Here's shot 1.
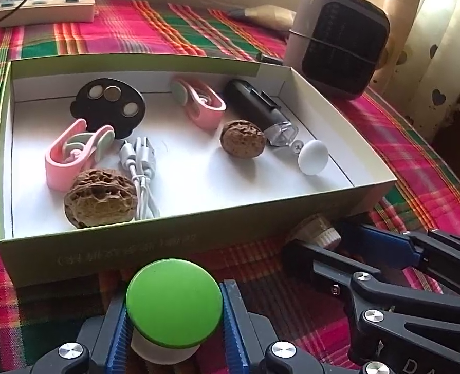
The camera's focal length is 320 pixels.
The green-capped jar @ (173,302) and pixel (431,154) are 45.0 cm apart.
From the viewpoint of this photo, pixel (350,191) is 17.7 cm away.
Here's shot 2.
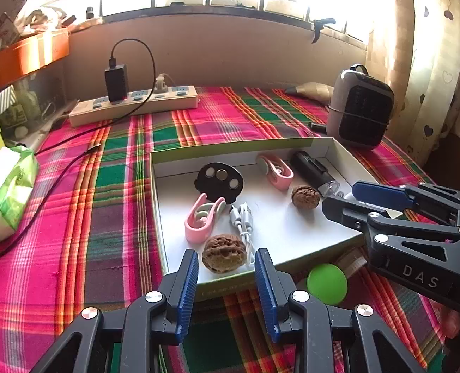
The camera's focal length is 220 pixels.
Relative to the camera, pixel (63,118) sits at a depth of 35.4 cm.
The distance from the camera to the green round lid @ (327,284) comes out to 12.9 cm.
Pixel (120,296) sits 13.6 cm from the camera.
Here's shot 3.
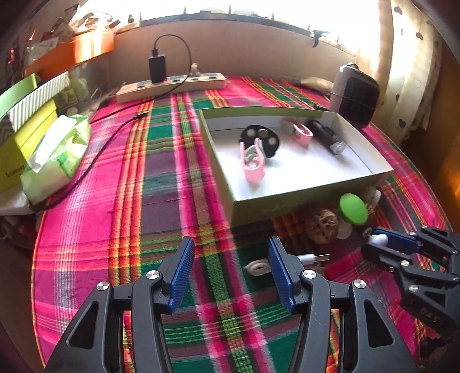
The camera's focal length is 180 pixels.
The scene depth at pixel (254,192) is 16.6 cm.
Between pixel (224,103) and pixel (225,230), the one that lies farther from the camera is pixel (224,103).
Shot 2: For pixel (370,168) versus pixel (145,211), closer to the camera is pixel (145,211).
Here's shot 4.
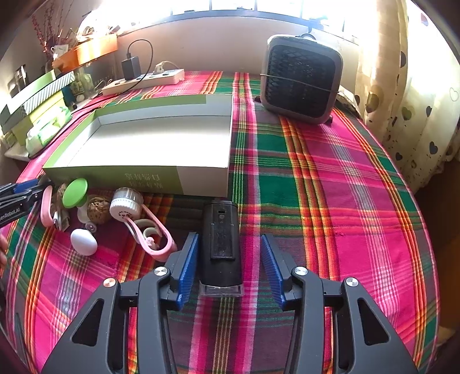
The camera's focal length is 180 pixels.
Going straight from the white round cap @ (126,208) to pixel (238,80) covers 41.0 cm.
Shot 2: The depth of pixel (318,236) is 19.5 cm.
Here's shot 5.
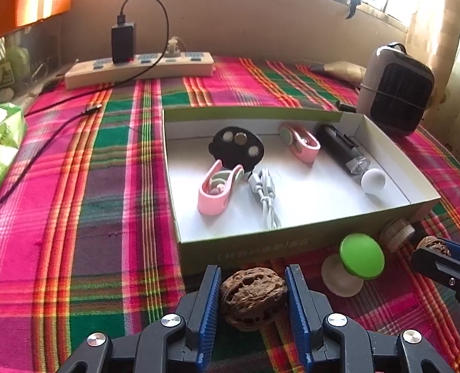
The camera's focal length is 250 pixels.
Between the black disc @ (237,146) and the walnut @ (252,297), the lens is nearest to the walnut.
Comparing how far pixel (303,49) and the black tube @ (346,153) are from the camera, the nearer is the black tube @ (346,153).
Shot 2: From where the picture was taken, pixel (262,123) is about 35.7 cm away.
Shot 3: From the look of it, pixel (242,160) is 16.7 cm from the camera.
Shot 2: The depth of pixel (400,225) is 9.2 cm.
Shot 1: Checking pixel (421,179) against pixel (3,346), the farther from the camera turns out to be pixel (421,179).
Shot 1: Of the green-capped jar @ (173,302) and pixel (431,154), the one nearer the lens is the green-capped jar @ (173,302).
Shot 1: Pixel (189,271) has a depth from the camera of 10.9 cm.
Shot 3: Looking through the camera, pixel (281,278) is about 8.3 cm away.
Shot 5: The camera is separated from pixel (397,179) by 23.7 cm.
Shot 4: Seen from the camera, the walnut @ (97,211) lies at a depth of 11.4 cm.
